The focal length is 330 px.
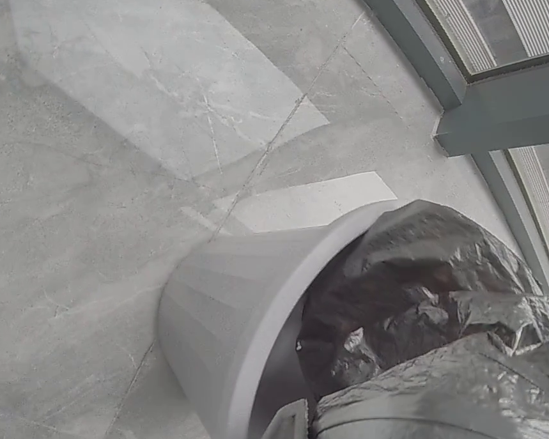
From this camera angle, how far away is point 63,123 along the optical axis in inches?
11.31

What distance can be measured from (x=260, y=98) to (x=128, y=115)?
16.0cm

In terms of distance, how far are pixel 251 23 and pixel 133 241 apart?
30.4 cm

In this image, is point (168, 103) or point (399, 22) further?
point (399, 22)

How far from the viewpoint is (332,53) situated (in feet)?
1.528

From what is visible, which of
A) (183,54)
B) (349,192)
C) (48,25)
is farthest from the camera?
(349,192)

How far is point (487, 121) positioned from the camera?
20.02 inches

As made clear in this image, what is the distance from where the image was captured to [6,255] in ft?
0.845

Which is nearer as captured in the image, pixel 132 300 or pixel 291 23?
pixel 132 300

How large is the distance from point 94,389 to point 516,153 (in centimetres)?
93.0

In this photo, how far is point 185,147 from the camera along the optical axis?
13.84 inches

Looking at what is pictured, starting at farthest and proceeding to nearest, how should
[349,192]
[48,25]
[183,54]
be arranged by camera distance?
[349,192], [183,54], [48,25]

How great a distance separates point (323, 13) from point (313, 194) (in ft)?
0.933

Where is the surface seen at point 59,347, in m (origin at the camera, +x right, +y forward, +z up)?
(-0.209, 0.278, -0.120)

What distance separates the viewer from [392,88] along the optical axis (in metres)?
0.536

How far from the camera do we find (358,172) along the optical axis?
48.5cm

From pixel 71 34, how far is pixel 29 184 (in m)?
0.155

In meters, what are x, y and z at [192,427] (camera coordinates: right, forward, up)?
(-0.100, 0.342, -0.240)

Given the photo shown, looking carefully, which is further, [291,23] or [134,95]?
[291,23]

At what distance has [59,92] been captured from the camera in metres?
0.284

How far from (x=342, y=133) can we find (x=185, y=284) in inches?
12.65

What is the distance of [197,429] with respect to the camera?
1.128 feet

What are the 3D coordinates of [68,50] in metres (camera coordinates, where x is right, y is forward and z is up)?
(-0.207, 0.285, 0.169)
